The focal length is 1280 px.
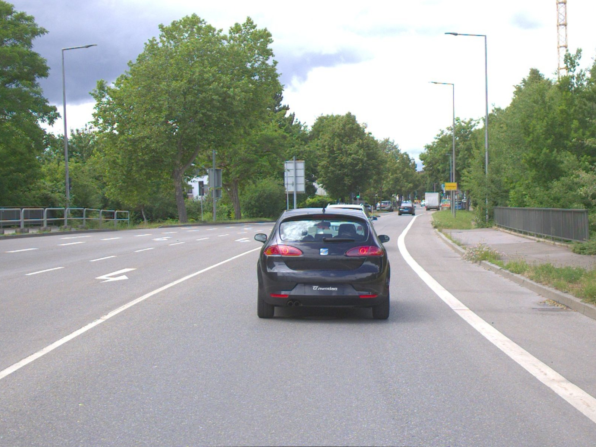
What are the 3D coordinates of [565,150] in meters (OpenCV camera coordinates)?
(11.89, -3.21, 56.65)

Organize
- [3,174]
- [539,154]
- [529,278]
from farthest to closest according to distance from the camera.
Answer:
1. [3,174]
2. [539,154]
3. [529,278]

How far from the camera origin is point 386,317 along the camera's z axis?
53.4 feet

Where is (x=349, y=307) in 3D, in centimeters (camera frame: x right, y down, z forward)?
(63, 103, 1575)

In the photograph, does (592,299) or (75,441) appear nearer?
(75,441)

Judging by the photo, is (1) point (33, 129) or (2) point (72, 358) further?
(1) point (33, 129)

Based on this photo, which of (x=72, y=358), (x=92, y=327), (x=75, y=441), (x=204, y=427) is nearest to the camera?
(x=75, y=441)

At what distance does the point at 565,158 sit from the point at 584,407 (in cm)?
4897

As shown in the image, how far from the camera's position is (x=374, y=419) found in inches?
350

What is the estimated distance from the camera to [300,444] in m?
7.87

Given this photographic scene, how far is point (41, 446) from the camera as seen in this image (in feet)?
25.6

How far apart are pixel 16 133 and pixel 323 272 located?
143 feet

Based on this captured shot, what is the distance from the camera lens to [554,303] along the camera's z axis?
19.1 metres

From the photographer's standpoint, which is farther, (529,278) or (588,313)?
(529,278)

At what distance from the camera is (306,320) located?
52.5ft

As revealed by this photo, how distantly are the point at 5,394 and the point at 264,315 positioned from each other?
7.10 meters

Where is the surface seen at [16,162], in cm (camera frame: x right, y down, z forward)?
(-1441, -308, 6554)

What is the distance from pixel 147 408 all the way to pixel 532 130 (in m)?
55.1

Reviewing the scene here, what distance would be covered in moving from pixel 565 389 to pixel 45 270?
17.4 metres

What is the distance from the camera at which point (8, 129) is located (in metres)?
57.1

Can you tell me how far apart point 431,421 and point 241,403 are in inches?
57.1

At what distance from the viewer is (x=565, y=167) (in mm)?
57568

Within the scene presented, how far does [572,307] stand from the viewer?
18.4 meters
